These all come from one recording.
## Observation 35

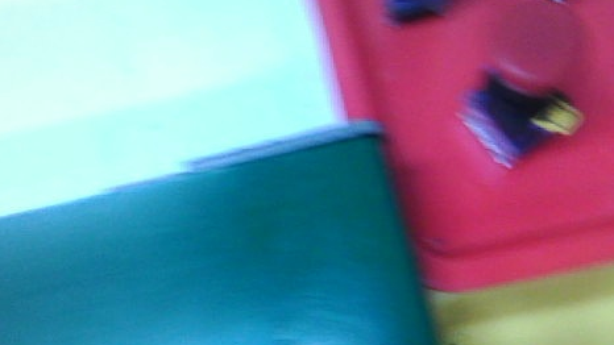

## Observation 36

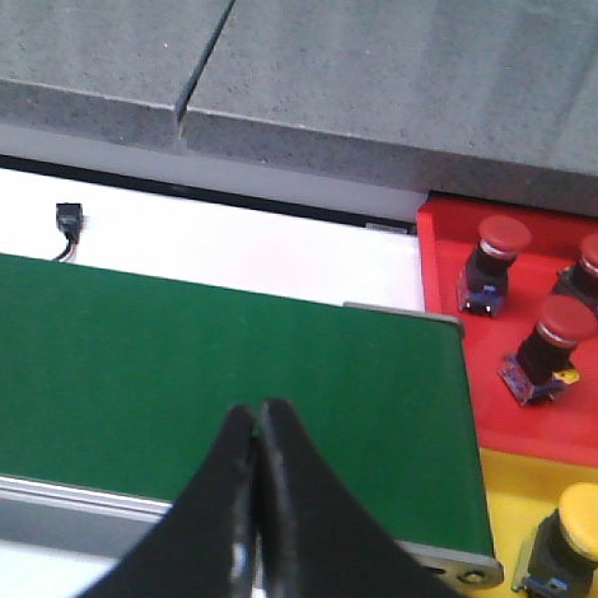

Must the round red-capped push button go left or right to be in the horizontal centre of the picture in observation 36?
left
